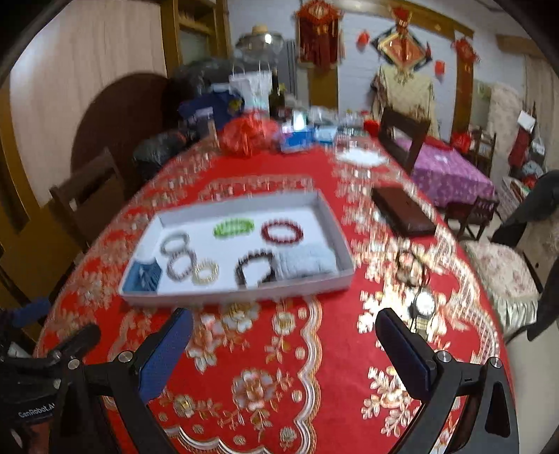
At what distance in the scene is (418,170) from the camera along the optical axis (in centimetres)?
145.6

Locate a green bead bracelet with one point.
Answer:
[232, 227]

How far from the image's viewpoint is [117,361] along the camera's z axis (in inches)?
2.12

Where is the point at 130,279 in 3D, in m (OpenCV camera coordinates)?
(-0.229, 0.075, 0.270)

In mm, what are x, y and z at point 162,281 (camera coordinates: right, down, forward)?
(-185, 83, 301)

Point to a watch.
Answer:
[425,306]

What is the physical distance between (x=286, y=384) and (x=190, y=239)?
0.297 m

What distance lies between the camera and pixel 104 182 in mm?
756

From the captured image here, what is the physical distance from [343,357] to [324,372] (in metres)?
0.027

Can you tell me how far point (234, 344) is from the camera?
8.70 inches

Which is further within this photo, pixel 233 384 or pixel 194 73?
pixel 194 73

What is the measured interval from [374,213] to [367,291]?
0.196 m

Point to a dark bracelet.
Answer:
(411, 267)

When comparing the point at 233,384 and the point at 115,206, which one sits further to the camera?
the point at 115,206

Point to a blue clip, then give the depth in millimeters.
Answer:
(143,276), 287 millimeters

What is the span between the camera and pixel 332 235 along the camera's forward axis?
13.50 inches

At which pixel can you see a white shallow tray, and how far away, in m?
(332, 224), 0.345 m

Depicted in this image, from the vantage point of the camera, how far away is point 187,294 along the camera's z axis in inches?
9.76

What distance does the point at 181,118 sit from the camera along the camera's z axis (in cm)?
125.6

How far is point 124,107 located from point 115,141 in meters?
0.243

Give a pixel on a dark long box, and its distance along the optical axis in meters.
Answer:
(402, 209), 0.378 meters

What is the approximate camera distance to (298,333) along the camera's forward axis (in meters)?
0.228

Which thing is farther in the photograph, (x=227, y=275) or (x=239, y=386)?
(x=227, y=275)
